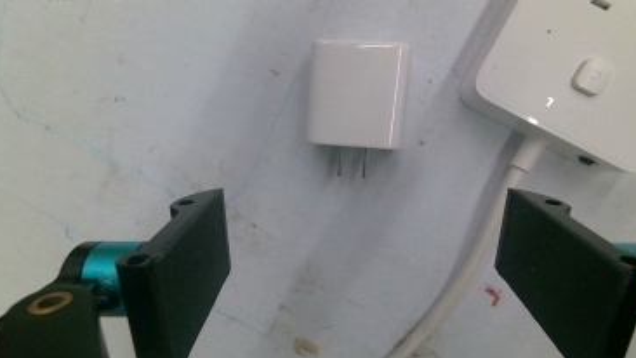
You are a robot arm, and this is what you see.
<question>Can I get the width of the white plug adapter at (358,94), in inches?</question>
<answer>1.7</answer>
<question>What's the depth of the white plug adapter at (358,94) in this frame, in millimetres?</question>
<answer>172</answer>
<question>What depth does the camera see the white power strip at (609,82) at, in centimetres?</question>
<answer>15.5</answer>
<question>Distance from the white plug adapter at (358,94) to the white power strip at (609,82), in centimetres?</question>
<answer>10.4</answer>
